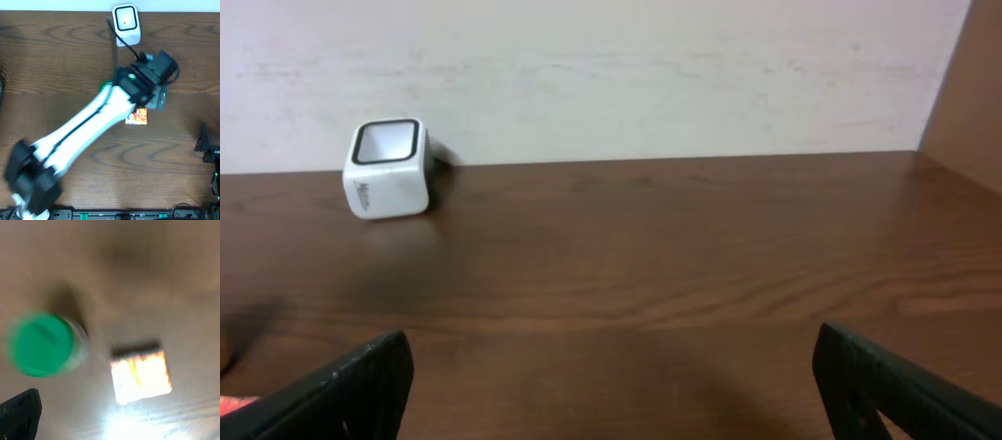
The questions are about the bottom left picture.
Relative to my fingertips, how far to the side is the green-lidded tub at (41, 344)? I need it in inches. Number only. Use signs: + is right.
-3.7

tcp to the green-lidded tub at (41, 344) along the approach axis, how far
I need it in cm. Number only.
10.3

